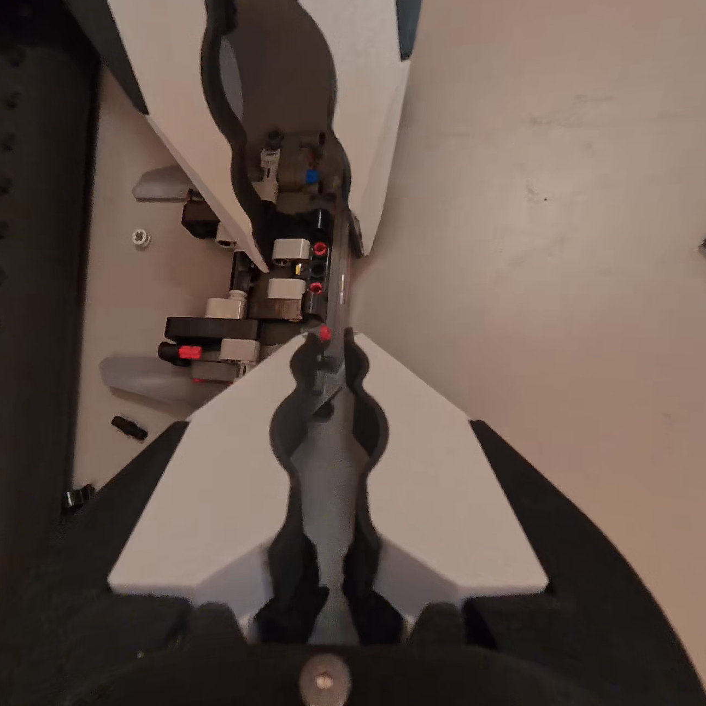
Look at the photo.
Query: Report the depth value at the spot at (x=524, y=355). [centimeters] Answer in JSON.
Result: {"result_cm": 16.1}
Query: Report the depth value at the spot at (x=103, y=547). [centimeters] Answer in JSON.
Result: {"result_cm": 6.4}
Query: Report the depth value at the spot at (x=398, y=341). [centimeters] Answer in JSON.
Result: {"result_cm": 17.1}
